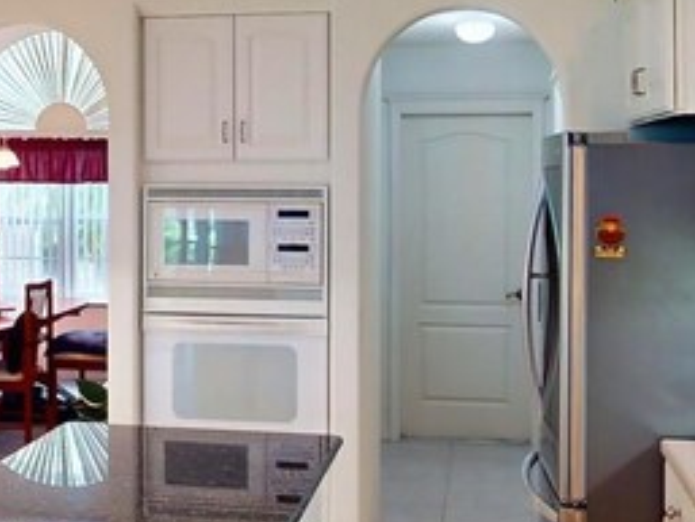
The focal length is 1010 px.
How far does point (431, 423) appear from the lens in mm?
6468

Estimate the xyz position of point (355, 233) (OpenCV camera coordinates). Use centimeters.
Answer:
(3, -10, 379)

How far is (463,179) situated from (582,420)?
344 cm

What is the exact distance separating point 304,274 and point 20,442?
2911mm

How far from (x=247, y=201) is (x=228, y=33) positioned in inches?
25.4

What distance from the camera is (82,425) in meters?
2.83

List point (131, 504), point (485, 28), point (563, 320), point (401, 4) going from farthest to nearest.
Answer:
point (485, 28)
point (401, 4)
point (563, 320)
point (131, 504)

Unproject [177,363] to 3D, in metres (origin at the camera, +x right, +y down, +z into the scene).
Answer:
(-0.67, 0.40, 3.92)

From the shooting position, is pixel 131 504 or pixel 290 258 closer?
pixel 131 504

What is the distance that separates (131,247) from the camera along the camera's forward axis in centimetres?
388

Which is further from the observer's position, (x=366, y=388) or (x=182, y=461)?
(x=366, y=388)

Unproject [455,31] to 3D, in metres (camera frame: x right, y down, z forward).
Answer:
(0.61, -1.31, 5.72)

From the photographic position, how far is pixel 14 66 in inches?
255

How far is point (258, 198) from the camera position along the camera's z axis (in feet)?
12.6

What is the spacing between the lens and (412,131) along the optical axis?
6.28 metres

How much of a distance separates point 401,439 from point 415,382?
36 cm

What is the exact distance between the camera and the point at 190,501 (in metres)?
2.15

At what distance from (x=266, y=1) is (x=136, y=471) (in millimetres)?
2042

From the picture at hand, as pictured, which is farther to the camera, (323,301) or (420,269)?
(420,269)

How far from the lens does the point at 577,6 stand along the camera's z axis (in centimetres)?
364

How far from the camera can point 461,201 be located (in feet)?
20.6

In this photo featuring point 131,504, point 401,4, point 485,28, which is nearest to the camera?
point 131,504

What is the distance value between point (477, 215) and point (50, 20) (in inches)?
126
